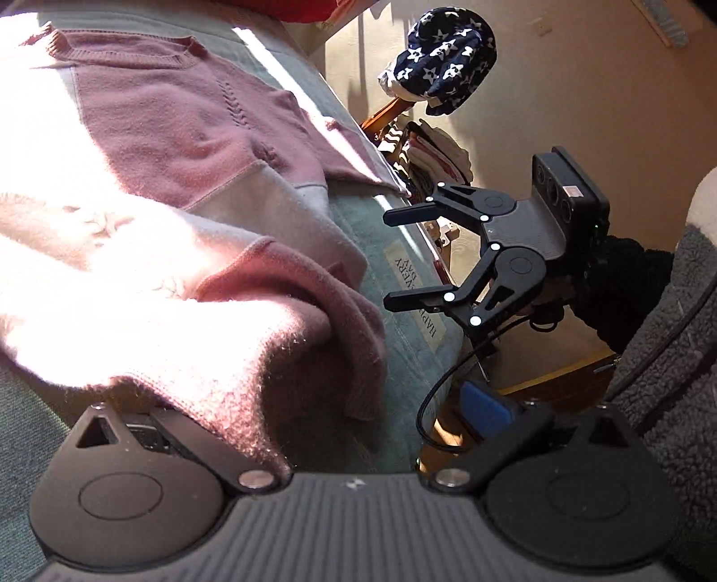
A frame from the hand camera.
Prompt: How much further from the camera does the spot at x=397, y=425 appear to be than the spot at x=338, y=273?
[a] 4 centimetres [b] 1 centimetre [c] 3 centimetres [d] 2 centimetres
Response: [a] 4 centimetres

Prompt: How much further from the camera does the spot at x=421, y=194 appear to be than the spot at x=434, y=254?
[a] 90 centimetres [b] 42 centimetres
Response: [b] 42 centimetres

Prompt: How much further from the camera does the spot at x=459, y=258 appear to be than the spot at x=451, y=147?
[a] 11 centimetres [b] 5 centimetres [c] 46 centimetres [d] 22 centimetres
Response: [c] 46 centimetres

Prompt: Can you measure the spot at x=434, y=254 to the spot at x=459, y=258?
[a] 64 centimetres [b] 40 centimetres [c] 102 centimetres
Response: [c] 102 centimetres

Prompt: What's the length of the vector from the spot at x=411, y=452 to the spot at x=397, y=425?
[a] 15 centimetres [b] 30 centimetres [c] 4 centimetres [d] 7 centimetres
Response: [c] 4 centimetres

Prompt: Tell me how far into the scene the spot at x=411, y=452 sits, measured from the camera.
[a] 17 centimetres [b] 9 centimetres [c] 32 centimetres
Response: [c] 32 centimetres

